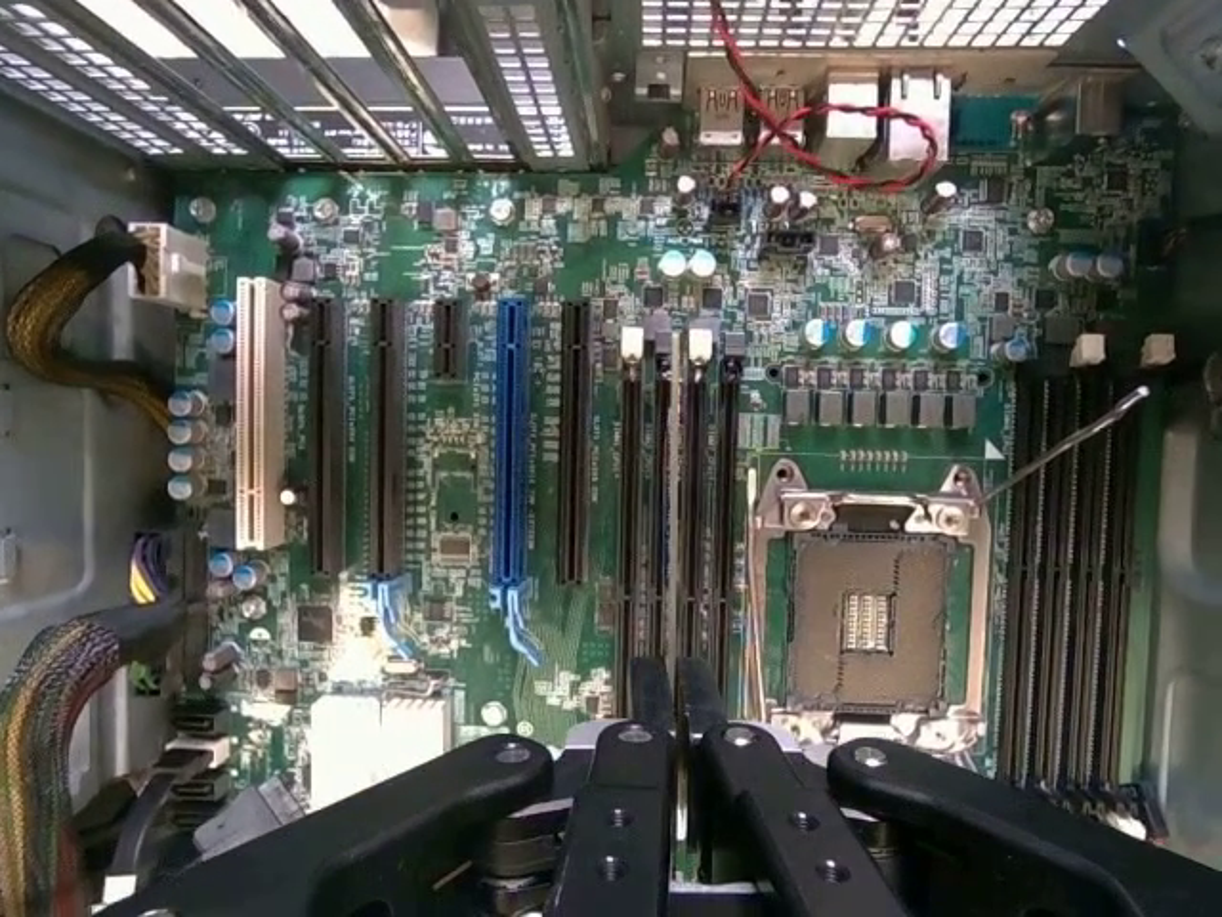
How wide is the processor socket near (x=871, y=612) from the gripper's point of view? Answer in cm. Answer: 4.8
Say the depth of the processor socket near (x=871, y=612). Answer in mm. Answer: 241
